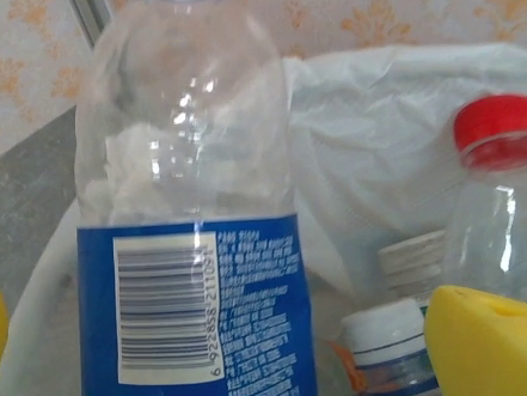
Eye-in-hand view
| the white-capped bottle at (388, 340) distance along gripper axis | 5.5 cm. |
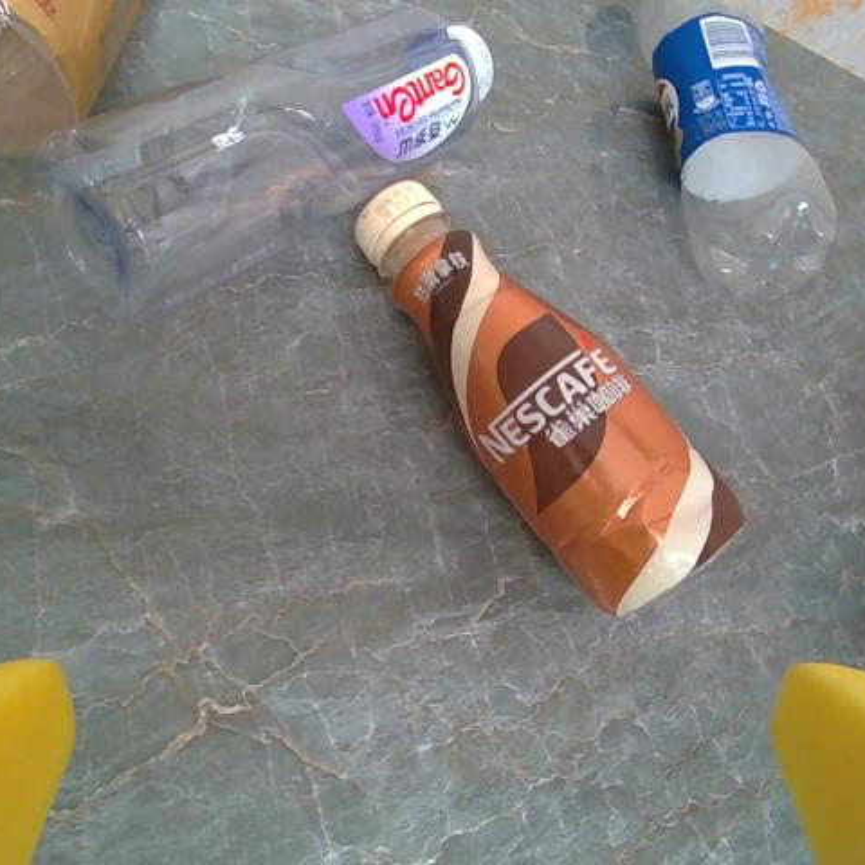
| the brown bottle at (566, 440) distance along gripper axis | 12.7 cm. |
